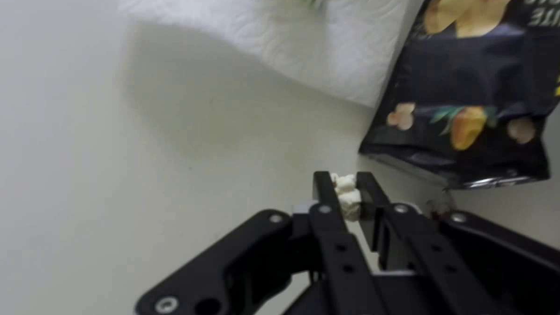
which one is more distant the surface at x=383, y=94 or the black packet at x=459, y=77
The surface at x=383, y=94 is further.
Tell me the distance from the viewpoint to the surface at x=111, y=260. In cm, please.
Estimated at 21.9 centimetres.
The surface at x=159, y=218 closer than 40 centimetres to the lens? True or false?
True
What depth would a depth sensor at the camera report for the surface at x=130, y=134, in cm?
Estimated at 22.0 centimetres.
